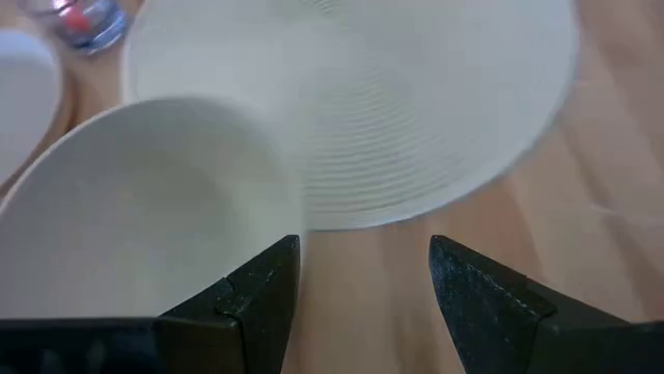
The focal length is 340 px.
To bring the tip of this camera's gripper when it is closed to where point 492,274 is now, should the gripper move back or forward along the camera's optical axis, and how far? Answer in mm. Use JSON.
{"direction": "back", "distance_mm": 34}

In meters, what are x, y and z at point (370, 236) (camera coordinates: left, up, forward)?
(-0.022, -0.028, 0.206)

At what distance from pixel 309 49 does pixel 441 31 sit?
0.342 feet

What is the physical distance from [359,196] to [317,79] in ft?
0.330

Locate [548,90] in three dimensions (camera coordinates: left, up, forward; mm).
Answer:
(-148, 69, 231)

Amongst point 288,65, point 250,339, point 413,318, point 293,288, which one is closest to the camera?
point 250,339

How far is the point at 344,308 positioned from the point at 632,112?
0.225 metres

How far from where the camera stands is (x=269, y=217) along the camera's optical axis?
0.665 feet

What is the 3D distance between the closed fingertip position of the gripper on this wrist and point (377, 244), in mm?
97

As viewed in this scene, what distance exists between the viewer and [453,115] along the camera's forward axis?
231mm

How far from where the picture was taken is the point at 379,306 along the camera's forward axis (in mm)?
191

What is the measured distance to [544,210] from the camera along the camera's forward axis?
0.659 feet

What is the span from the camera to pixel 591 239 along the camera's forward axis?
19.2 centimetres

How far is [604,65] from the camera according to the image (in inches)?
9.20

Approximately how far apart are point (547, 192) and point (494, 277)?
0.162 meters

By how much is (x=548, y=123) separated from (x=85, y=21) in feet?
1.193

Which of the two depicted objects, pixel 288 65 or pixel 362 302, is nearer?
pixel 362 302

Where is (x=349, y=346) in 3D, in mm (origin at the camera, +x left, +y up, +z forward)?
(-8, -86, 185)

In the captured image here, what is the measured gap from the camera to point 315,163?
0.228 m

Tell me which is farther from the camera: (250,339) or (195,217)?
(195,217)

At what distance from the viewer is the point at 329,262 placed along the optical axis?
20.3 cm

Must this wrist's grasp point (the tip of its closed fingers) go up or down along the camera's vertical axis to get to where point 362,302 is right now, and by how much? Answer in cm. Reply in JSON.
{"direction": "down", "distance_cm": 4.5}

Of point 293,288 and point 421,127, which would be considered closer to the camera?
point 293,288

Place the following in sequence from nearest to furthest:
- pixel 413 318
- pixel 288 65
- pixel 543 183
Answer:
pixel 413 318, pixel 543 183, pixel 288 65

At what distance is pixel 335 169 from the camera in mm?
225

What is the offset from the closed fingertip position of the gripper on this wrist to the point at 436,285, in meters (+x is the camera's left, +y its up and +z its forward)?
(-0.020, -0.009, -0.009)

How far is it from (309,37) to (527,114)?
0.174m
